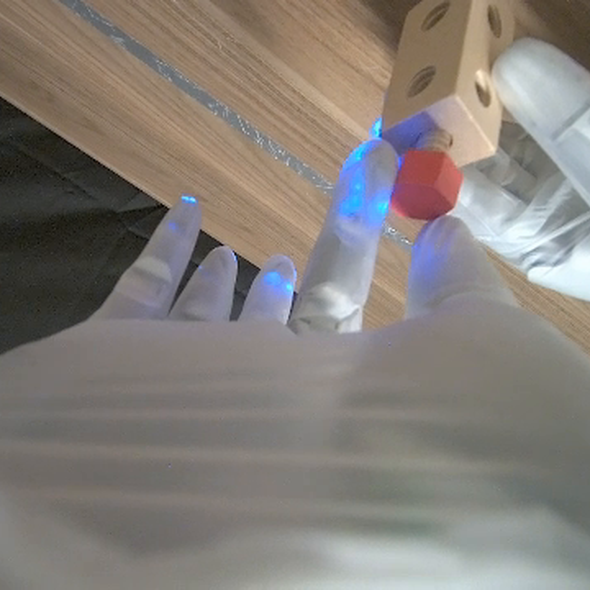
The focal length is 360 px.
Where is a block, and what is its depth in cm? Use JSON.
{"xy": [446, 59], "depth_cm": 12.9}
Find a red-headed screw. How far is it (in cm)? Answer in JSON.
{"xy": [428, 181], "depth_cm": 12.2}
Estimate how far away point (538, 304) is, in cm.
39.4
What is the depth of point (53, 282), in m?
0.52
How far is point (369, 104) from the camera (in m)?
0.29
